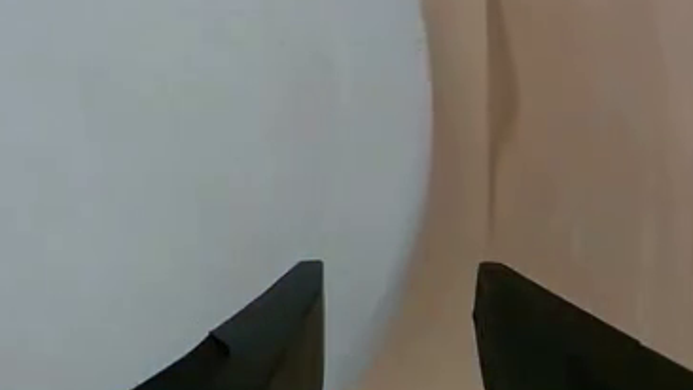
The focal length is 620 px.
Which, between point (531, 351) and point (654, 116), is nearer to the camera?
point (531, 351)

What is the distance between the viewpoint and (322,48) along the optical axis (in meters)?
0.155

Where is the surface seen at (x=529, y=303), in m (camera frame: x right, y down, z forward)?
(0.026, 0.015, 0.088)

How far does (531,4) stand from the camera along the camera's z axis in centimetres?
15.0

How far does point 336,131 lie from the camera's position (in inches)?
6.09

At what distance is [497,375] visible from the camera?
0.093 meters

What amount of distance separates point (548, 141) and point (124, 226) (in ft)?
0.369

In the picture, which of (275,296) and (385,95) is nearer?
(275,296)

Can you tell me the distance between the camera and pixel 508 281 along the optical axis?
0.318 feet

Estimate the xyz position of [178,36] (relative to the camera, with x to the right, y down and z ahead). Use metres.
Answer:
(-0.045, -0.042, 0.161)

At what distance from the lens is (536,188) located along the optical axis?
151 millimetres

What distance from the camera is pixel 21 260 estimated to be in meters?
0.170

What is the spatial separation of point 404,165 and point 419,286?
31 mm

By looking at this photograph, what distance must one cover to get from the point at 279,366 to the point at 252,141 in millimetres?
98

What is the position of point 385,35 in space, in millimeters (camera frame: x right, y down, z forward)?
(9, -39, 151)

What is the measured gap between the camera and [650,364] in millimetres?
70

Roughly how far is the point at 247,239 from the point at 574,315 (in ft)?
0.310

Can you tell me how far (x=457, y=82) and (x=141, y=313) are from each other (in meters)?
0.103

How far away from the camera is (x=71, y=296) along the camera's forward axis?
0.168 m

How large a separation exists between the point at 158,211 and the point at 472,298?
0.085 m

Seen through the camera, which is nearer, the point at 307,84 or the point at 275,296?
the point at 275,296
